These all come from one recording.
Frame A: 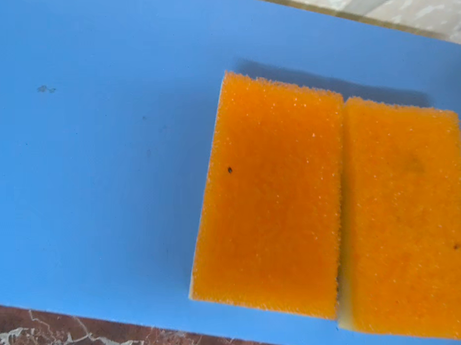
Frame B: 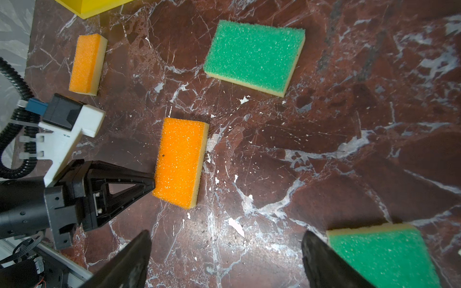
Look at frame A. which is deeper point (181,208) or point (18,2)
Point (18,2)

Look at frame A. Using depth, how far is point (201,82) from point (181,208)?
Roughly 7.5 centimeters

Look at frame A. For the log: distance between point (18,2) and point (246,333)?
Roughly 22.6 centimeters

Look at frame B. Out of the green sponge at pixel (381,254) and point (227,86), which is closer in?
The green sponge at pixel (381,254)

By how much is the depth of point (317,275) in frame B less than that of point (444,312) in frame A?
7.4 centimeters

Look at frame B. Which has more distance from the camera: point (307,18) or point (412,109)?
Point (307,18)

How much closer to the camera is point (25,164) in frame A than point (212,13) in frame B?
7.2 centimeters

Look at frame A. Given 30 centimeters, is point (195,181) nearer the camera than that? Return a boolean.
True

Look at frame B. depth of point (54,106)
Roughly 16.7 centimeters

